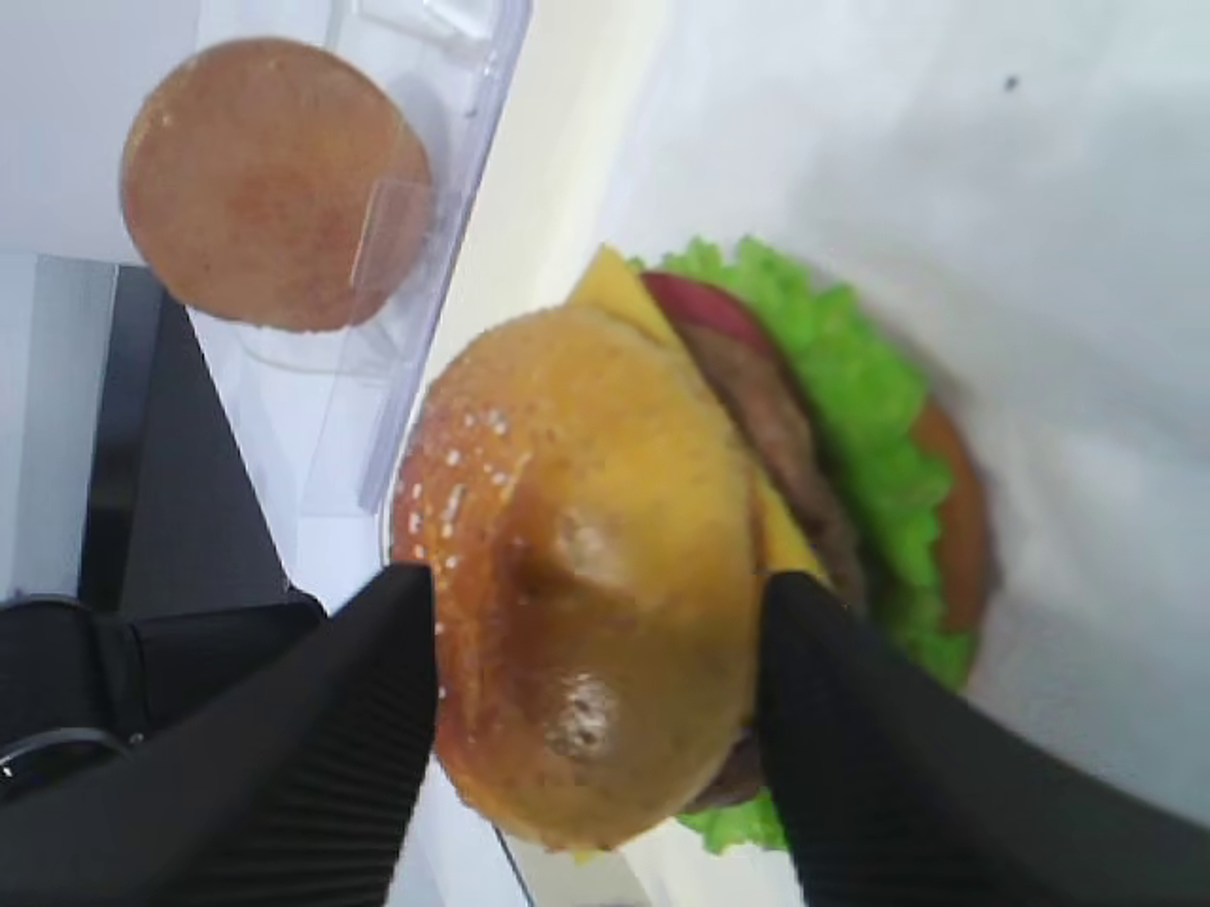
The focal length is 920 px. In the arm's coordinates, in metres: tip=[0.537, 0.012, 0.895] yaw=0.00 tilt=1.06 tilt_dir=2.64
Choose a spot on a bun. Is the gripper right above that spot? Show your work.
Bun: at (261, 146)
Where the gripper would land: (645, 610)
Offset right in the picture ≈ -0.195 m
Offset up in the picture ≈ 0.120 m
Picture right, in the arm's axes = (cos(yaw), sin(yaw)) = (cos(0.00), sin(0.00)) = (1.000, 0.000)
Picture up, in the arm's axes = (-sin(yaw), cos(yaw)) = (0.000, 1.000)
Move = offset right × picture right + offset up × picture up = -0.195 × (1.000, 0.000) + 0.120 × (0.000, 1.000) = (-0.195, 0.120) m
Goal = tip + move = (0.537, 0.012) + (-0.195, 0.120) = (0.342, 0.132) m
Distance to move = √((-0.195)² + 0.120²) = 0.229 m
Lined up (within 0.02 m)? 0.229 ≥ 0.02, so no
